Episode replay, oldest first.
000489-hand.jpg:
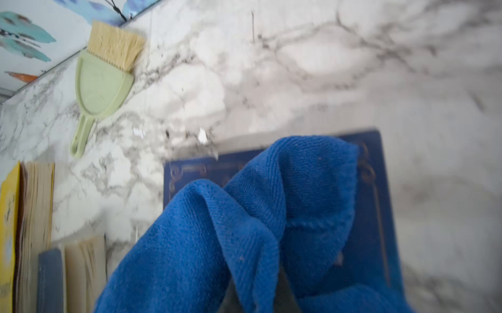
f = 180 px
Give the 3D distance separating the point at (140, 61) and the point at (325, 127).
203 mm
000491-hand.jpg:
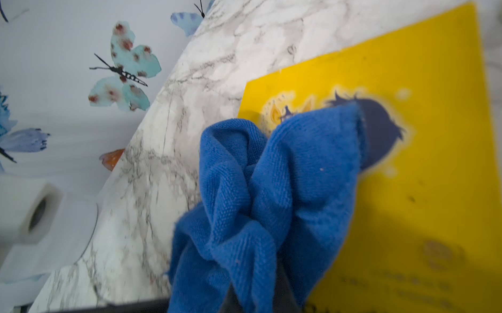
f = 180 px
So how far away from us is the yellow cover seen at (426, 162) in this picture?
78 mm
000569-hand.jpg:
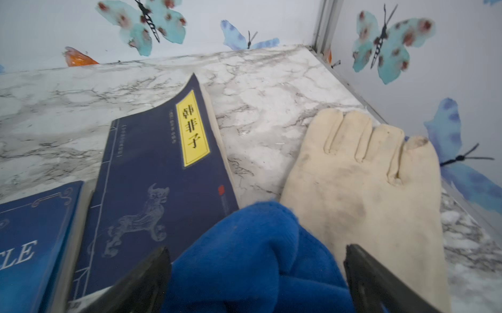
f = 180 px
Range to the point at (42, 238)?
139 mm
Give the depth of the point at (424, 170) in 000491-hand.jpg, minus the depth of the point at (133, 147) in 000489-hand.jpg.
-106 mm
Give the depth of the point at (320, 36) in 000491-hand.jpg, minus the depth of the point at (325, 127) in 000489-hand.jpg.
57 mm
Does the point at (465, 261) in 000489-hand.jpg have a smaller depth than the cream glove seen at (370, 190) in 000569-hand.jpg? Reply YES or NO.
YES
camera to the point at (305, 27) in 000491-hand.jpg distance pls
178 mm
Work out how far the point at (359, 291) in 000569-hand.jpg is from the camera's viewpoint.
87 mm
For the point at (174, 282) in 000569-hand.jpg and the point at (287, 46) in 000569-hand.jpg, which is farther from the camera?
the point at (287, 46) in 000569-hand.jpg
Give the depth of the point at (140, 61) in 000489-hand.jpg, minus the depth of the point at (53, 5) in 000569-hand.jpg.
-112 mm
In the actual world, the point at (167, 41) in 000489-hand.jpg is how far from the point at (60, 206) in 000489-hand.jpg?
244 mm
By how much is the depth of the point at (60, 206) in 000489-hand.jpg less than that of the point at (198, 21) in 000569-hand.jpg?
129 mm
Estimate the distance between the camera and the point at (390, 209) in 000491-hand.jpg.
81 mm
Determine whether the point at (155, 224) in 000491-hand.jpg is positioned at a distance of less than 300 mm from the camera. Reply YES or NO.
YES
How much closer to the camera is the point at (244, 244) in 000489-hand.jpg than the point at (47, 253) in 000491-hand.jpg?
165 mm
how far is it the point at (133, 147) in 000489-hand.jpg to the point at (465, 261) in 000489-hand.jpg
242 mm
